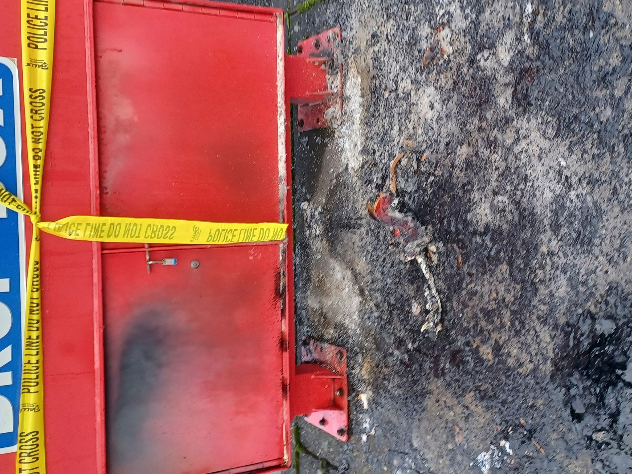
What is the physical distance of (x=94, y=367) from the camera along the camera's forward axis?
2170 millimetres

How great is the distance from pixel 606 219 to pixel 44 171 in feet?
6.22

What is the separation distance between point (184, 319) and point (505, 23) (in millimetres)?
1664

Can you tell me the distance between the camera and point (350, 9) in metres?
2.70

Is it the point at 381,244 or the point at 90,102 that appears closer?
the point at 90,102

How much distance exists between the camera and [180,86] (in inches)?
88.9

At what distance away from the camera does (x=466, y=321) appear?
2.25 metres

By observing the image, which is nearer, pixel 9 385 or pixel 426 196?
pixel 9 385

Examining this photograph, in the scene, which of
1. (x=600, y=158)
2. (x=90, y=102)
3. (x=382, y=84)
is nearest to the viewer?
(x=600, y=158)

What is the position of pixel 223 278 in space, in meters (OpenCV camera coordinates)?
(-0.39, 0.18, 2.41)

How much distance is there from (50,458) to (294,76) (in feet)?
6.15

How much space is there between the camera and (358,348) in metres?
2.81

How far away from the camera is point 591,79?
5.79 ft

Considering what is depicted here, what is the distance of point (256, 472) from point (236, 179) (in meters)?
1.32

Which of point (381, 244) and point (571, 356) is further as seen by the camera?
point (381, 244)

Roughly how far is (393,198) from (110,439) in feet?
5.03

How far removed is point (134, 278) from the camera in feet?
7.28

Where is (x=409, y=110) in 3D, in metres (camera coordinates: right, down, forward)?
(0.40, -0.54, 2.43)

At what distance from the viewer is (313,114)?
2.90 metres

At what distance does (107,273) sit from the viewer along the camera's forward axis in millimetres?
2165

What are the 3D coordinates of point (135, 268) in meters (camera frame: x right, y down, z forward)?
(-0.70, 0.12, 2.21)

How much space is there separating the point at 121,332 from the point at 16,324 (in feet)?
1.22

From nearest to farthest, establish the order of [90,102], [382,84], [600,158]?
[600,158] < [90,102] < [382,84]
